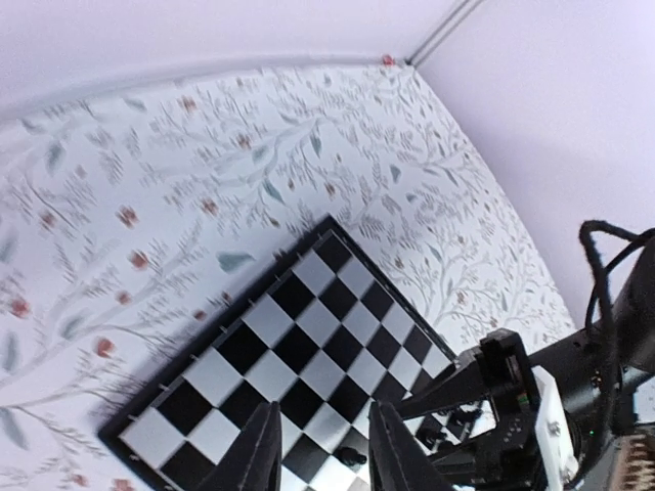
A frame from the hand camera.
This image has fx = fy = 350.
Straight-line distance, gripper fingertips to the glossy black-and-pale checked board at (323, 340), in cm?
19.4 cm.
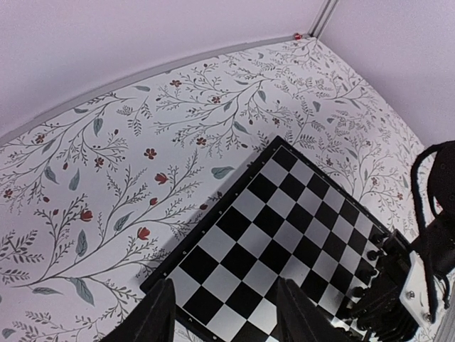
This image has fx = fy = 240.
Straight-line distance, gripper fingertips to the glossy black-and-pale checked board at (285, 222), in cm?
21.2 cm.
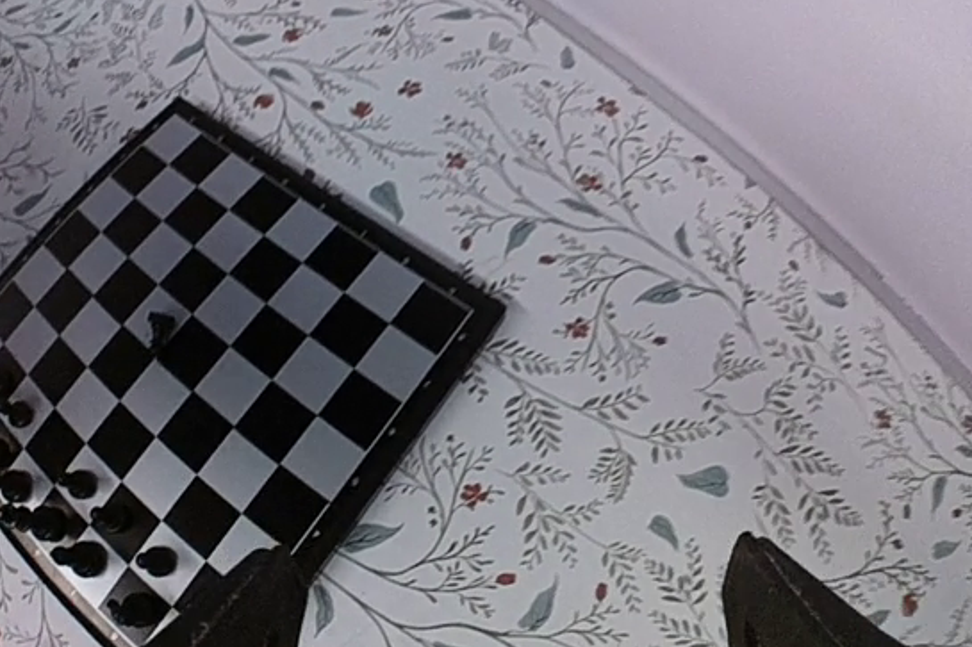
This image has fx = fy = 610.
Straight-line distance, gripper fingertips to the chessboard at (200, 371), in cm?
26.0 cm.
